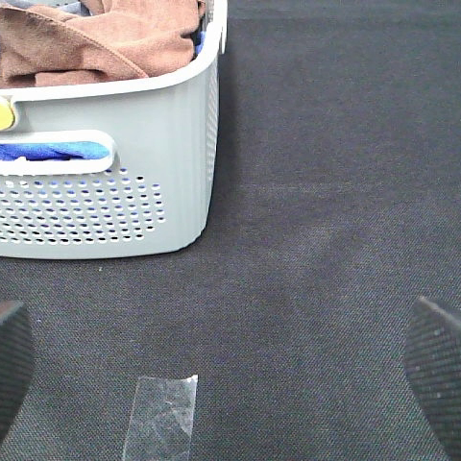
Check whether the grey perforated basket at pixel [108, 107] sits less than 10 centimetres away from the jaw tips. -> no
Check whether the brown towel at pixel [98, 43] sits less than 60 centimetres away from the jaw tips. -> yes
